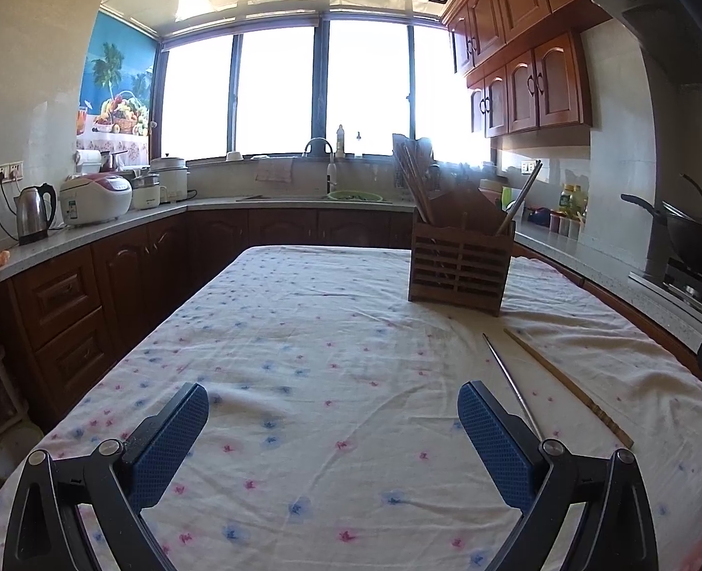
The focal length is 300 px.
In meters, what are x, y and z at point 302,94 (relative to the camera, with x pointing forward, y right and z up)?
(1.889, -0.330, 1.393)

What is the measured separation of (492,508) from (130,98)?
2.58 m

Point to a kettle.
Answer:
(34, 214)

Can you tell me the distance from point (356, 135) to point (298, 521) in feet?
6.99

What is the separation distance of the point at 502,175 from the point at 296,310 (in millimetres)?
2119

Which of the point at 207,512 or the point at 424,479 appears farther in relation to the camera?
the point at 424,479

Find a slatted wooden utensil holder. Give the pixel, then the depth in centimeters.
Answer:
(459, 273), 41.4 centimeters

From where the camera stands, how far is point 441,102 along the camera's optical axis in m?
1.90

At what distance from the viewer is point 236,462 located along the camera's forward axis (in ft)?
0.54

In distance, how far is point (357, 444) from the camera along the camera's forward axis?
19.0 cm

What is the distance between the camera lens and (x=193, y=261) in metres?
1.51

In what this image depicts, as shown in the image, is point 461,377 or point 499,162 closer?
point 461,377

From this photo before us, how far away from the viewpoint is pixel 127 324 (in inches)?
38.21

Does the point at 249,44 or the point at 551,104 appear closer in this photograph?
the point at 551,104

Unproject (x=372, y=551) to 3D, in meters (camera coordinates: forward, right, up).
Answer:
(0.114, 0.014, -0.138)

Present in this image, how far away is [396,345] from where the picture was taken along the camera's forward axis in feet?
1.07

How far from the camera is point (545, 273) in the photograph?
2.128ft

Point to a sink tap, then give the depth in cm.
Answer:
(332, 170), 176.4 cm

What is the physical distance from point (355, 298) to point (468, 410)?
34.6 centimetres

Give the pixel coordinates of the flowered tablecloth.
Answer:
(306,367)

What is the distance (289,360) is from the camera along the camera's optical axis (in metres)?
0.28
